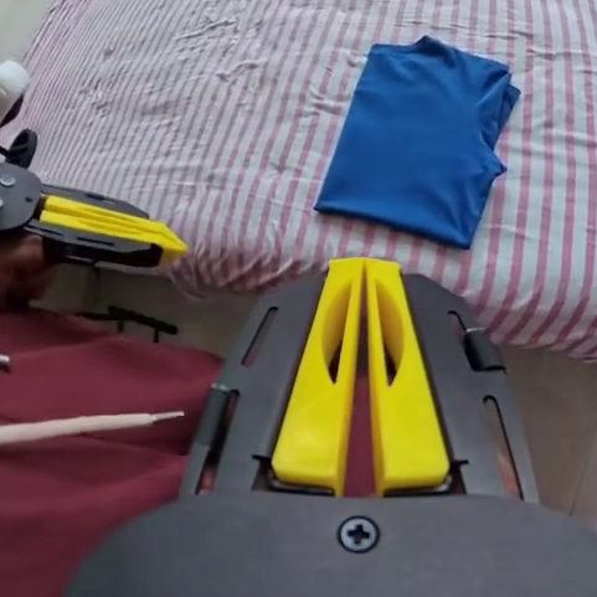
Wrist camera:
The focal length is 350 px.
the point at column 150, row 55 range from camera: 96.2 cm
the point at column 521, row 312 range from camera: 54.3 cm
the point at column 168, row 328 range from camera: 174.1 cm
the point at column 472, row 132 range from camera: 56.2 cm
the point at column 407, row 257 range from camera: 59.7 cm
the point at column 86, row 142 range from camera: 102.1 cm
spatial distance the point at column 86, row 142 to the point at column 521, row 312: 135.9 cm
